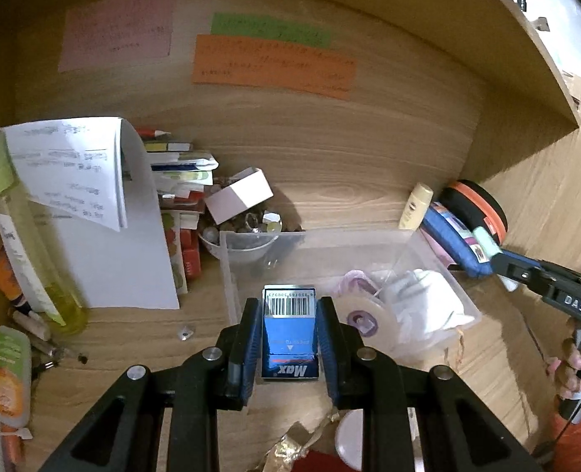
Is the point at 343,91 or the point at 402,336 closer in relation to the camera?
the point at 402,336

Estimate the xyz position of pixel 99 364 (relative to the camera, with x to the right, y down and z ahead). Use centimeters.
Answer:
(-18.9, 12.5, 17.8)

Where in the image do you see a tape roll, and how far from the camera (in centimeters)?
(363,315), 20.9 centimeters

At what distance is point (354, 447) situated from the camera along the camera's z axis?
142mm

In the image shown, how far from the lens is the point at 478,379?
22.1cm

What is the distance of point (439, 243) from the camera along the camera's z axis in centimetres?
39.9

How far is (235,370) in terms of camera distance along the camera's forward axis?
0.070 meters

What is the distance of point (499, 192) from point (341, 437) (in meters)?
0.482

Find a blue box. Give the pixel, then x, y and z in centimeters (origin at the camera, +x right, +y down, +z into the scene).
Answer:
(290,334), at (0.0, 4.5, 11.2)

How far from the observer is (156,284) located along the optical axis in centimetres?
22.9

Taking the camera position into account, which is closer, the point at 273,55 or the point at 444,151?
the point at 273,55

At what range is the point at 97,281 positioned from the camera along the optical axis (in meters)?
0.207

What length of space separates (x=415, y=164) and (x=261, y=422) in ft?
1.449

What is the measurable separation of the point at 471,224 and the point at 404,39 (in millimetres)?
323

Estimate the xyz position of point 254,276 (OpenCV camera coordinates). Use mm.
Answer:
(-43, 49, 303)

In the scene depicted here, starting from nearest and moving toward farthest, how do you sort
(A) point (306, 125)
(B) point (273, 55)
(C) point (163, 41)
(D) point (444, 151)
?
(C) point (163, 41), (B) point (273, 55), (A) point (306, 125), (D) point (444, 151)

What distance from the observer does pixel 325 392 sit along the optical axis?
8.18 inches

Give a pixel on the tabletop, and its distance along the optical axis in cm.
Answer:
[131, 347], 20.5 cm

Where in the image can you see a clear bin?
(472, 313)

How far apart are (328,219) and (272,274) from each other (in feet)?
0.519

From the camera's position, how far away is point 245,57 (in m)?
0.236
